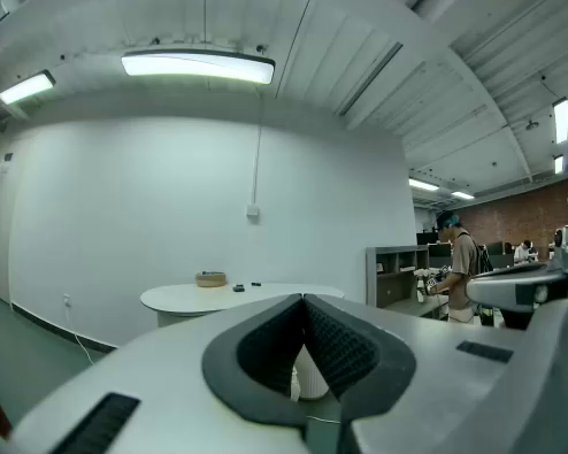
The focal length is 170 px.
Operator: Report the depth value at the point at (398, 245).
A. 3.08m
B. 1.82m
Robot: B. 1.82m
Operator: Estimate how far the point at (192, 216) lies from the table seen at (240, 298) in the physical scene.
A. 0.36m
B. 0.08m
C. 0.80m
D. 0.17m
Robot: C. 0.80m
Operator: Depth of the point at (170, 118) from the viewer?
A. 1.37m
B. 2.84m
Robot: A. 1.37m
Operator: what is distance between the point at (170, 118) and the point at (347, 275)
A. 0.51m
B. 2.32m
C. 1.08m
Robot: B. 2.32m
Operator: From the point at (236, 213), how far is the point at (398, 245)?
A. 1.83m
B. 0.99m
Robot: A. 1.83m
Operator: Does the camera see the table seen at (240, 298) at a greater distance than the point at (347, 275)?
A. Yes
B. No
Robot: B. No
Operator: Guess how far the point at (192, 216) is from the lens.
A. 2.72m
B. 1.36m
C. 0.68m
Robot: B. 1.36m
